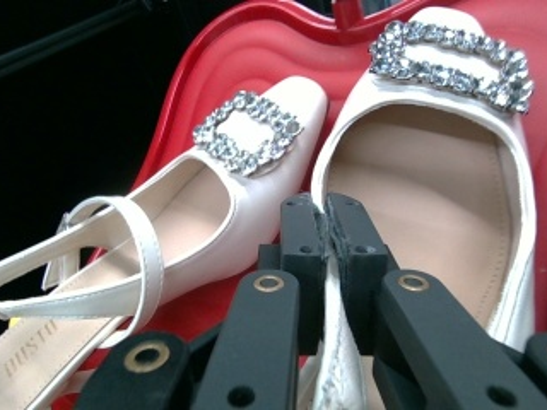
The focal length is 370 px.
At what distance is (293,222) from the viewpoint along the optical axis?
0.306 ft

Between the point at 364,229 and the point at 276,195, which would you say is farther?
the point at 276,195

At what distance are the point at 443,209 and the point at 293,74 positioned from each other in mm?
134

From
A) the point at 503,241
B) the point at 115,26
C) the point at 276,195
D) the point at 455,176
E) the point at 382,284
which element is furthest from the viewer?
the point at 115,26

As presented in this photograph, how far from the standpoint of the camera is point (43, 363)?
0.170 metres

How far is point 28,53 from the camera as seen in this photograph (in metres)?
0.928

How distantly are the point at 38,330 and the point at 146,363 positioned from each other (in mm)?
159

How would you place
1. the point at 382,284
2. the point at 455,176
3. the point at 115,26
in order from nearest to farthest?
the point at 382,284
the point at 455,176
the point at 115,26

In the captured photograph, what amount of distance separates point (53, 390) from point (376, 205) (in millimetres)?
160

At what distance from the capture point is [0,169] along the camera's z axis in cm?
95.8

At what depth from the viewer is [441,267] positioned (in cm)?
13.1

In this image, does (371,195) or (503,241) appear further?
(371,195)

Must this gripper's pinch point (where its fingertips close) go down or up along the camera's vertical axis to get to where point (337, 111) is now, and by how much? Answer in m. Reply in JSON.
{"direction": "up", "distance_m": 0.057}

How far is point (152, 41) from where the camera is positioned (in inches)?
46.53

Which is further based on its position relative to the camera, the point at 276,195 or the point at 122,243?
the point at 122,243

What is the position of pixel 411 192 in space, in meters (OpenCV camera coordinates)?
(0.058, -0.005, 0.153)

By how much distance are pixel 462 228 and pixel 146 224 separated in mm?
124

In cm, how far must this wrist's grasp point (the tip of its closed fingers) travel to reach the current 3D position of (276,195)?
6.3

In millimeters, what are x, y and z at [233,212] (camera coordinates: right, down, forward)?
(-18, 3, 166)

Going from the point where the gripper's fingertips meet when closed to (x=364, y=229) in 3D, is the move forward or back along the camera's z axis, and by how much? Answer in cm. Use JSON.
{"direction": "back", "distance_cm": 2.3}

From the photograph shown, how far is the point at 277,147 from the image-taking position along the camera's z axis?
0.168 metres

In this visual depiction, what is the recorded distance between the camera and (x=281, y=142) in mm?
169

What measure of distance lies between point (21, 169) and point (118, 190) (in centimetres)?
28.3

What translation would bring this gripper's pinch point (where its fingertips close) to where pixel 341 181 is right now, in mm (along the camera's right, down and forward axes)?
(17, -17, 54)

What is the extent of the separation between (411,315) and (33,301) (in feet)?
0.480

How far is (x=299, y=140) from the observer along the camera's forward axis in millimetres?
176

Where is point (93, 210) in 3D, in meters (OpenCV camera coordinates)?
(-0.089, 0.003, 0.187)
